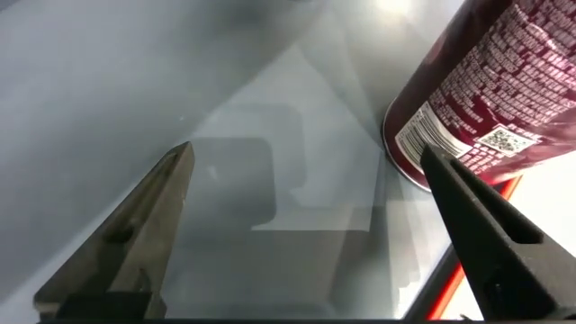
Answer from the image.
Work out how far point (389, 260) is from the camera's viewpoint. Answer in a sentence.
Looking through the camera, point (389, 260) is about 5.4 inches away.
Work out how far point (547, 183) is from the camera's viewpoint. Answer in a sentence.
Looking through the camera, point (547, 183) is about 6.3 inches away.
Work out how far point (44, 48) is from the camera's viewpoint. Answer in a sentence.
Looking through the camera, point (44, 48) is about 7.1 inches away.
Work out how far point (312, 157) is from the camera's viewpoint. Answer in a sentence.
Looking through the camera, point (312, 157) is about 6.1 inches away.
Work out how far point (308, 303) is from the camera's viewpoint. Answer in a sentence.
Looking through the camera, point (308, 303) is about 5.1 inches away.
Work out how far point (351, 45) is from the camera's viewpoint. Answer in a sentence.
Looking through the camera, point (351, 45) is about 7.2 inches away.
